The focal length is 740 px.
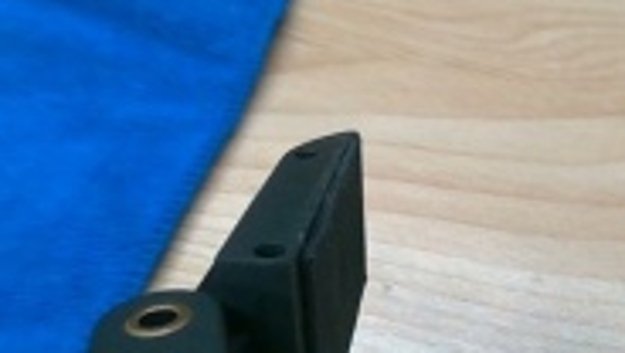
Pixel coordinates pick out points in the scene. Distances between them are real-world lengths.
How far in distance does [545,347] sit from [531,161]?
0.051 m

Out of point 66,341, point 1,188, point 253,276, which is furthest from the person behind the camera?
point 1,188

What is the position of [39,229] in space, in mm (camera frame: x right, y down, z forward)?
(-63, 12, 193)

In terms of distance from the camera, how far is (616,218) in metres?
0.160

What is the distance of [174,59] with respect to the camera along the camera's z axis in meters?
0.226

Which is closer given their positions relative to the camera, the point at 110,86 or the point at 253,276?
the point at 253,276

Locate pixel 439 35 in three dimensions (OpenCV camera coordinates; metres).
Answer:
(0.038, -0.042, 0.216)

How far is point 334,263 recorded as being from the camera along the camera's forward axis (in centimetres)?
8.6

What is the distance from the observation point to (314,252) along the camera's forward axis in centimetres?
7.8

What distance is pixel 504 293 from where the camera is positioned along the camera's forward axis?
15.5 cm

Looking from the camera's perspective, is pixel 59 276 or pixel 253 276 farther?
pixel 59 276

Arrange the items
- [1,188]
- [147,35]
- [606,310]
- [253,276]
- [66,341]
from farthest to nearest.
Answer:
[147,35], [1,188], [66,341], [606,310], [253,276]

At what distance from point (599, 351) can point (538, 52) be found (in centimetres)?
9.4

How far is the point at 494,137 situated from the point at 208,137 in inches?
2.92

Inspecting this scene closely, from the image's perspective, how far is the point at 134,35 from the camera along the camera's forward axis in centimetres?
23.7

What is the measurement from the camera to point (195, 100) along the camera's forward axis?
213mm

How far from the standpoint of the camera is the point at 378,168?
0.187 metres

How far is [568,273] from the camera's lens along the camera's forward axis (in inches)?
6.07

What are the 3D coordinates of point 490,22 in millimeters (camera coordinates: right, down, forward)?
(54, -46, 215)

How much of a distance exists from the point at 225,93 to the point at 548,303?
0.352 feet

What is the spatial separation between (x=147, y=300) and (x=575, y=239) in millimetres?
112

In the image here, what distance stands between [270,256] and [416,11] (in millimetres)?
163

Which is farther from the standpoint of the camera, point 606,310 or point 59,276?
point 59,276
